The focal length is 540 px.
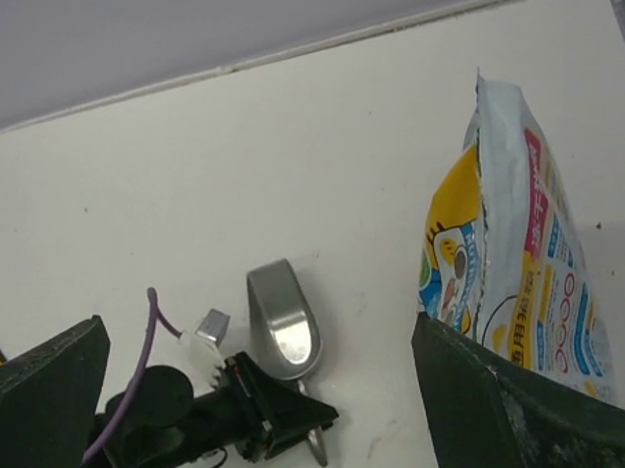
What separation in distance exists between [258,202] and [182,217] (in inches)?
4.54

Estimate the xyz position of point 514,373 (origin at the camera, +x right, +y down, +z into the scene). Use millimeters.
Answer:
(38, 26, 102)

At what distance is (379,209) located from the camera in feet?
2.227

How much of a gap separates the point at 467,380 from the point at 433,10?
0.772 m

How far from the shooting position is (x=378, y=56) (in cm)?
77.1

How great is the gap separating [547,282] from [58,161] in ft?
2.515

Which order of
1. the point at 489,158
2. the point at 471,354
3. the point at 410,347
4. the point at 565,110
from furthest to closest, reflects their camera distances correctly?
the point at 565,110
the point at 410,347
the point at 489,158
the point at 471,354

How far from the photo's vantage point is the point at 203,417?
506mm

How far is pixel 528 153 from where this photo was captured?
1.186 feet

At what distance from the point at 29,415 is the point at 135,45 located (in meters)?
0.800

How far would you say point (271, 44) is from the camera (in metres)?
0.829

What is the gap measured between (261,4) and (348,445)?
0.588 metres

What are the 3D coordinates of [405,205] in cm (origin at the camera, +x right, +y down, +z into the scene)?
(11.4, -3.5, 67.2)

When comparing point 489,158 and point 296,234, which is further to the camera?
point 296,234

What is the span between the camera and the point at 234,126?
2.595ft

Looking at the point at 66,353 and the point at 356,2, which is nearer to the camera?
the point at 66,353

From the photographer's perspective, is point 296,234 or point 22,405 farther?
point 296,234

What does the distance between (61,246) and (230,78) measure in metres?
0.361

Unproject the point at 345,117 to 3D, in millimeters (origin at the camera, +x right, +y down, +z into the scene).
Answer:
(44, -158, 745)

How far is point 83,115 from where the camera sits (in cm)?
88.8

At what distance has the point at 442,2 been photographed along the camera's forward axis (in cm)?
78.7

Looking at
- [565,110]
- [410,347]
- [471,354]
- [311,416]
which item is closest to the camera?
[471,354]

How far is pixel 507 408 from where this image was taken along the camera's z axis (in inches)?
3.52
